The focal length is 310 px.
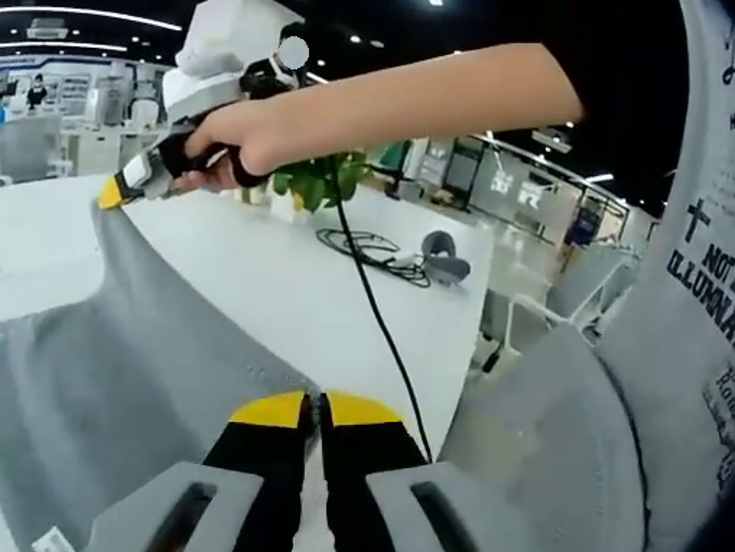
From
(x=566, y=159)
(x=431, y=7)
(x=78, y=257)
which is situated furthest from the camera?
(x=566, y=159)

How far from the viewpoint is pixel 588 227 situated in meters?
4.757

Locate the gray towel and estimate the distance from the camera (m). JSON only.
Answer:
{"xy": [150, 350], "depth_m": 0.254}

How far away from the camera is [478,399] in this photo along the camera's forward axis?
37.1cm

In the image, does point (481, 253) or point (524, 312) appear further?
point (524, 312)

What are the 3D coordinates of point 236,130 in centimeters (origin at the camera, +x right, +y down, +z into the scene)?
(-9.5, -10.7, 19.4)

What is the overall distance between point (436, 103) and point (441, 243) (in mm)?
696

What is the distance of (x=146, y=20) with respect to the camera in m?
2.632

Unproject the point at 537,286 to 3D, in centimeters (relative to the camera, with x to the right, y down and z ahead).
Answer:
(98.1, 7.6, 156.5)

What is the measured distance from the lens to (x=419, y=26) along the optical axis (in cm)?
285.8

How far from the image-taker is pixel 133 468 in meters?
0.150

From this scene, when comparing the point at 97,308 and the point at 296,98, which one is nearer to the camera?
the point at 296,98

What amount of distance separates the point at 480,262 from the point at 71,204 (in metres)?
1.296

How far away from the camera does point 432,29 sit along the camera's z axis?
285.9 cm

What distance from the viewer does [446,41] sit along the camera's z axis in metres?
3.034

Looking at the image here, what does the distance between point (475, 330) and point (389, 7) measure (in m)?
3.778

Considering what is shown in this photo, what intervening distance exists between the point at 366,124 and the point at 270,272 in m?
0.405

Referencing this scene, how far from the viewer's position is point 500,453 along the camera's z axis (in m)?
0.276
